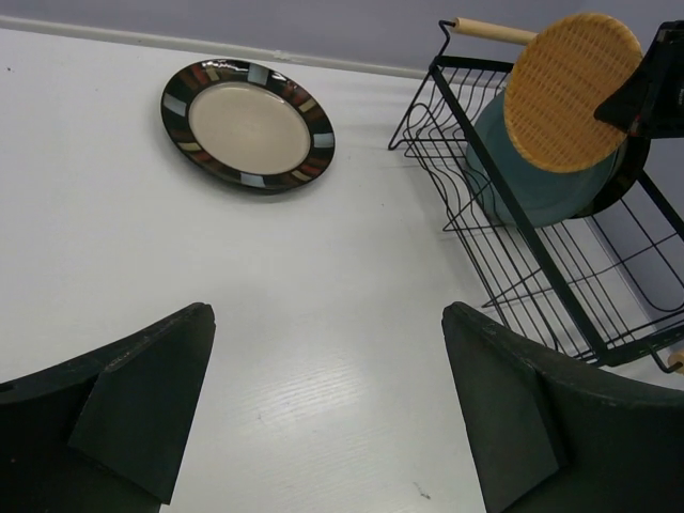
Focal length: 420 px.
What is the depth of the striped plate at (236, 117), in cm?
51.8
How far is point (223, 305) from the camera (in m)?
0.43
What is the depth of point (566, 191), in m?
0.58
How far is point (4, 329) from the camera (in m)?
0.35
